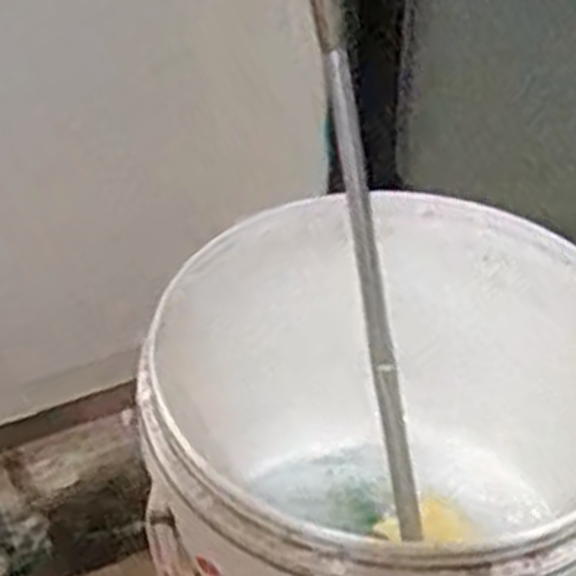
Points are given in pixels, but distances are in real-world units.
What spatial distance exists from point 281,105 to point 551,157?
1.186 ft

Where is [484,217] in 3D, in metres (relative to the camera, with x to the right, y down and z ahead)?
(0.134, -0.048, 0.754)

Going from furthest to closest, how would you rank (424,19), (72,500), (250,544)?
(72,500) → (424,19) → (250,544)

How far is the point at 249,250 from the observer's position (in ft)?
2.415

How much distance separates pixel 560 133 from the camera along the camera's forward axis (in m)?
0.946

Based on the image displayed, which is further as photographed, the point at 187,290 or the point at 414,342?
the point at 414,342

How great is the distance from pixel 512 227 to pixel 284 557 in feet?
1.002

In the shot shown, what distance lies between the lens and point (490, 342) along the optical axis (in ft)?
2.645

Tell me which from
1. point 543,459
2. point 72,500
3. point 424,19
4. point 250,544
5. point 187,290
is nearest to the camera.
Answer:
point 250,544

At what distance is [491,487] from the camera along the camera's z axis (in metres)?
0.848

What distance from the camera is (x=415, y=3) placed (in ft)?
2.978

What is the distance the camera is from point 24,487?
131.2cm

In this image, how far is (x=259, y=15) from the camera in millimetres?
1174

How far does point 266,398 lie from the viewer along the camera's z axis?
83.4 cm

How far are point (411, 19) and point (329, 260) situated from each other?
260 millimetres

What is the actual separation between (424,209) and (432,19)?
0.751ft

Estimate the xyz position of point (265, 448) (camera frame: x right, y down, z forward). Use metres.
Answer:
(-0.018, 0.126, 0.859)

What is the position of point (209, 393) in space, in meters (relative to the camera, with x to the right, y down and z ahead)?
(-0.058, 0.079, 0.816)

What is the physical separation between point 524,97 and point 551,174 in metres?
0.076

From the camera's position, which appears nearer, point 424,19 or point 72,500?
point 424,19

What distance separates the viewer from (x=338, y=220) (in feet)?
2.450

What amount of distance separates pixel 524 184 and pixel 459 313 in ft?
0.741
